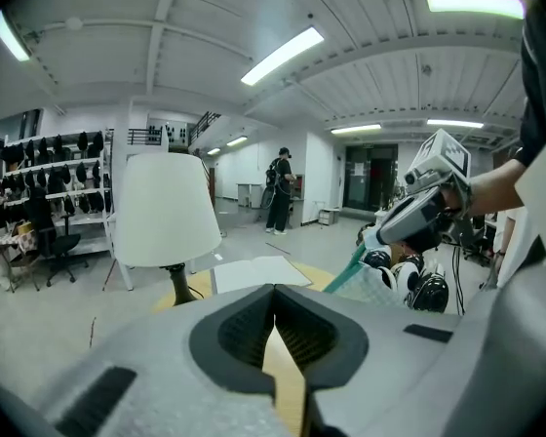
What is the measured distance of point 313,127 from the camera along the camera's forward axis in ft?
11.233

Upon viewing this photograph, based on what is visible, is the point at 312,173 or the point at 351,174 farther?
the point at 351,174

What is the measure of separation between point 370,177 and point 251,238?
4.386 metres

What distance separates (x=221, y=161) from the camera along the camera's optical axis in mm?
5288

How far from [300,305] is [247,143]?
5243mm

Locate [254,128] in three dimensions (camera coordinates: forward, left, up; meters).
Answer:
(4.142, 0.569, 2.832)

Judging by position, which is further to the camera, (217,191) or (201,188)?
(217,191)

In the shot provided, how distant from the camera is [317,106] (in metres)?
2.842

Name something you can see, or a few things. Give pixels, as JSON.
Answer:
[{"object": "pouch", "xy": [374, 280]}]

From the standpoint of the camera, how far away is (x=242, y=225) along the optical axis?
3.663m

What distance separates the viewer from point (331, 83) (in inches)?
77.26

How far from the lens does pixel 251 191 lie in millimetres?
4254

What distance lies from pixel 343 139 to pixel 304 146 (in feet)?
6.682

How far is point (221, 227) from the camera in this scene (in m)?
3.520

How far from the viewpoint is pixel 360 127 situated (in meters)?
2.783

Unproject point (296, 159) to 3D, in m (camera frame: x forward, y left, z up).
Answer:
(3.587, -0.616, 1.518)

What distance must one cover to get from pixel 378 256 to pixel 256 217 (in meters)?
3.166

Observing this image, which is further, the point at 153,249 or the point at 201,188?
the point at 201,188
